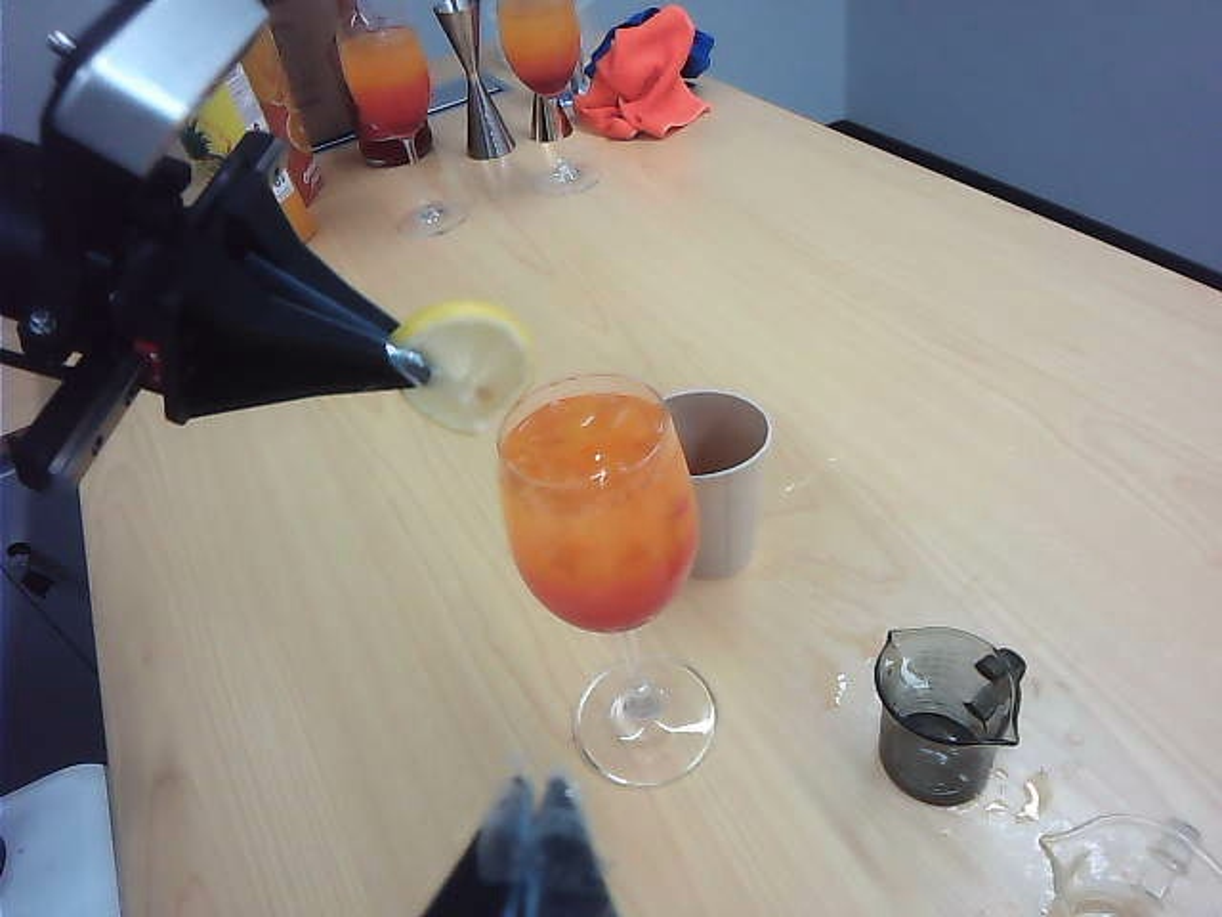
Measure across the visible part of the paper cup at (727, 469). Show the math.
Physical span ≈ 10.4 cm
Edge pixels: (714, 390), (743, 565)
Span in pixels = sqrt((743 - 714)^2 + (565 - 390)^2) = 177 px
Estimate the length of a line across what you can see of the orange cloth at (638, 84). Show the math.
Physical span ≈ 13.6 cm
Edge pixels: (580, 112), (684, 62)
Span in pixels = sqrt((684 - 580)^2 + (112 - 62)^2) = 115 px
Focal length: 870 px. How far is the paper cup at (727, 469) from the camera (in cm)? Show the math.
Depth = focal length * physical span / span in pixels = 870 * 10.4 / 177 = 51.1 cm
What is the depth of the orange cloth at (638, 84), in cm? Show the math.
Depth = focal length * physical span / span in pixels = 870 * 13.6 / 115 = 102.9 cm
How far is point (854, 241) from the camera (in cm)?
77.7
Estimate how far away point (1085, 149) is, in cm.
188.9
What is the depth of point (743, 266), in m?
0.77
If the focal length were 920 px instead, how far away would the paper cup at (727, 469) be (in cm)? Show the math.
Depth = focal length * physical span / span in pixels = 920 * 10.4 / 177 = 54.1 cm
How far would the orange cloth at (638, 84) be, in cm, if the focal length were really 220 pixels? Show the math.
Depth = focal length * physical span / span in pixels = 220 * 13.6 / 115 = 26.0 cm
